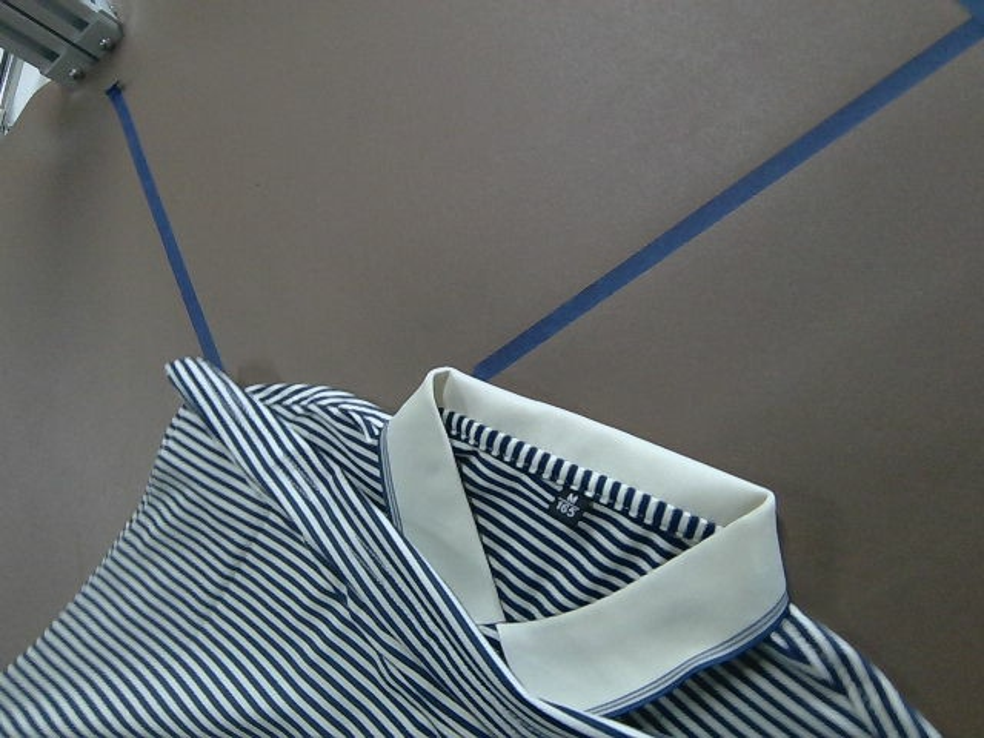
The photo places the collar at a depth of 27 cm.
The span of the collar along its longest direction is 16 cm.
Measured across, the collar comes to 10 cm.
